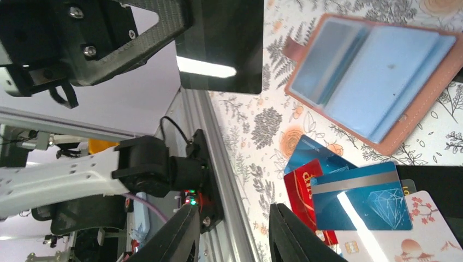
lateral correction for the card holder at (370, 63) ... right
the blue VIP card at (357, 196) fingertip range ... 164 mm
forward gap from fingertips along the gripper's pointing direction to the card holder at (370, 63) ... 156 mm
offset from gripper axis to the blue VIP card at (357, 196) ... 110 mm right and 72 mm down
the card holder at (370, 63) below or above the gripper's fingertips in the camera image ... above
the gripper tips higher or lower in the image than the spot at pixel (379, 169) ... lower
